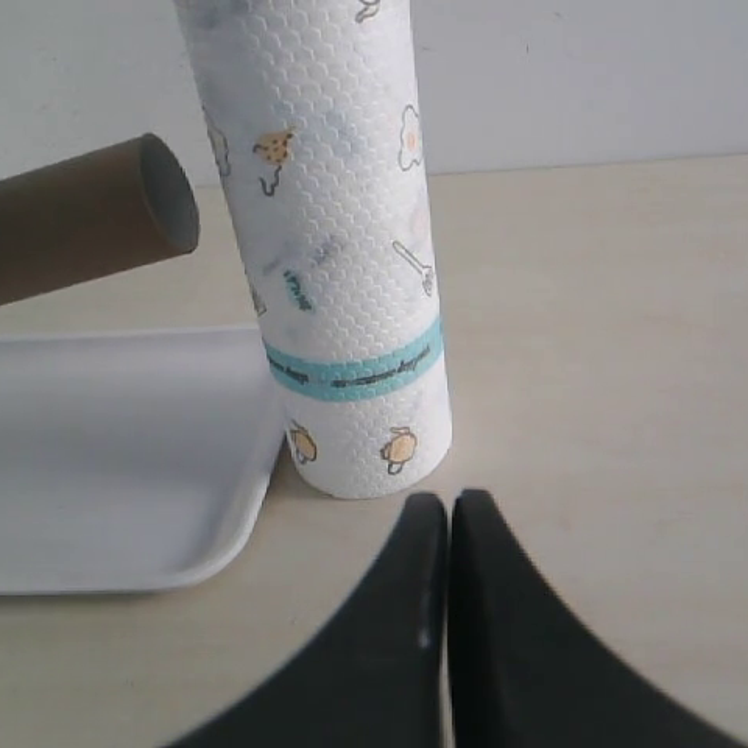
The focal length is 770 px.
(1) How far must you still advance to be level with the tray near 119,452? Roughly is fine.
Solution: About 26 centimetres.
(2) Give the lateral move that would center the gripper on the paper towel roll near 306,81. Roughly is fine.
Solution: Maybe 5 centimetres to the left.
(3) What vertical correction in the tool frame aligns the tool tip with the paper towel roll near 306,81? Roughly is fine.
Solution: 6 centimetres up in the wrist view.
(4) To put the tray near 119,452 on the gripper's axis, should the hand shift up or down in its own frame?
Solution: It's down in the gripper's frame.
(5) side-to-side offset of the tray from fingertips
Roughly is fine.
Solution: 17 centimetres to the left, approximately.
